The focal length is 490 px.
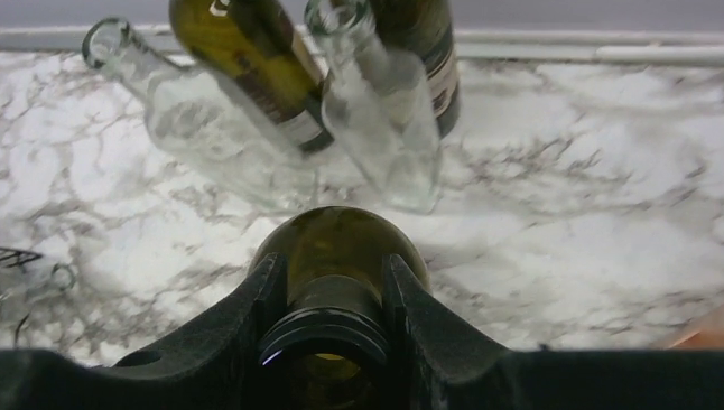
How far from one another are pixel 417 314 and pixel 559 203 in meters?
0.360

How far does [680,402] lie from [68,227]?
2.011 ft

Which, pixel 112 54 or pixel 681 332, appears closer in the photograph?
pixel 112 54

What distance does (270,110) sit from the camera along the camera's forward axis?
386mm

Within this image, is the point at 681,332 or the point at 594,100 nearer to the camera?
the point at 681,332

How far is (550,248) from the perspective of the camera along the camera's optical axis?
1.345 feet

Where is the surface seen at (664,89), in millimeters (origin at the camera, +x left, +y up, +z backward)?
(-263, 101, -422)

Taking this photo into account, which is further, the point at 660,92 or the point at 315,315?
the point at 660,92

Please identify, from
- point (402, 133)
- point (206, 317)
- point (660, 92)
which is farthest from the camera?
point (660, 92)

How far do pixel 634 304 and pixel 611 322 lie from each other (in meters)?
0.023

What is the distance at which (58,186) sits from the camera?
0.555m

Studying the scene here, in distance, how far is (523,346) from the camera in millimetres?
395

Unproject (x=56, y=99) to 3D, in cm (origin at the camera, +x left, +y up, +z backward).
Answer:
(37.9, 13.1, -59.2)

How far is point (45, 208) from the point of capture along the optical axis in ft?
1.809

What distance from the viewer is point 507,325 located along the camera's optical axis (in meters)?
0.402

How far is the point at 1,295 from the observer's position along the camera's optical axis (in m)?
0.534

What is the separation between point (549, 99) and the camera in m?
0.444

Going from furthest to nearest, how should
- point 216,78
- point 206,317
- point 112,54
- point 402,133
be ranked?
point 216,78
point 402,133
point 112,54
point 206,317

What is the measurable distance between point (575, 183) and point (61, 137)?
1.868ft

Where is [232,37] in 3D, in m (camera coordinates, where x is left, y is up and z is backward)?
(0.083, 0.108, -0.310)

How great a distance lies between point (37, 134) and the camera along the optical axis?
584 millimetres

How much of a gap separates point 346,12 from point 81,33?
0.558m

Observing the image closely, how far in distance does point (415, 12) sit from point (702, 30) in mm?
308
